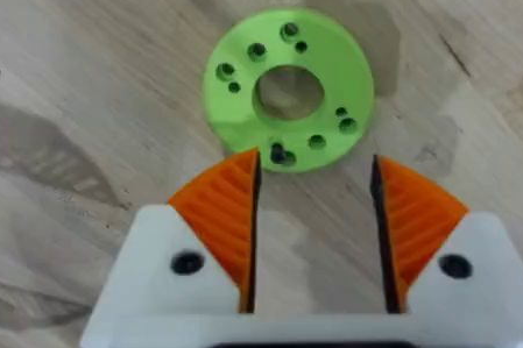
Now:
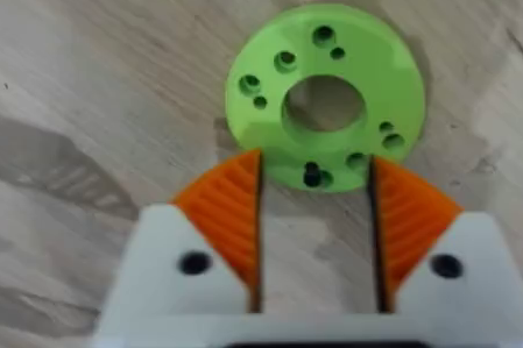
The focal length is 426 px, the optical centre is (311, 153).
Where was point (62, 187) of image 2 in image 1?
[43, 171]
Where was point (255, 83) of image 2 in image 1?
[230, 71]
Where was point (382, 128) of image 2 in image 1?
[338, 113]
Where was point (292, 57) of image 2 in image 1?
[263, 49]
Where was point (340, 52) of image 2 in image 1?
[303, 46]
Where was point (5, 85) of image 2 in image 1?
out of view
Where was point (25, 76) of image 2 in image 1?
[18, 62]
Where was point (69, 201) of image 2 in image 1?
[48, 185]
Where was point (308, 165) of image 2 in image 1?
[274, 146]
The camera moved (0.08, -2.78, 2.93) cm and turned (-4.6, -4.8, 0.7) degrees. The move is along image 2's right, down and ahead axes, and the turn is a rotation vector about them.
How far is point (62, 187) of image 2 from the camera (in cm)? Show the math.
Same point in image 1: (43, 171)
Lens distortion: small
Without the rotation = (43, 171) rotated by (4.6, 4.8, -0.7) degrees = (91, 140)
Shift in y = 140 − 187 = -47 px
Pixels from centre = 140 − 153 = -13 px
Depth = (focal length × move down − pixels from centre × move ahead) ÷ shift = (426 × (-2.78) − (-13) × 2.93) ÷ (-47) = (-1184.28 − (-38.09)) ÷ (-47) = -1146.19 ÷ (-47) = 24.4 cm
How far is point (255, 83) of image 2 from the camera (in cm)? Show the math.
Same point in image 1: (230, 71)
Lens distortion: small
Without the rotation = (230, 71) rotated by (4.6, 4.8, -0.7) degrees = (264, 37)
Shift in y = 37 − 83 = -46 px
Pixels from centre = 37 − 153 = -116 px
Depth = (focal length × move down − pixels from centre × move ahead) ÷ shift = (426 × (-2.78) − (-116) × 2.93) ÷ (-46) = (-1184.28 − (-339.88)) ÷ (-46) = -844.4 ÷ (-46) = 18.4 cm
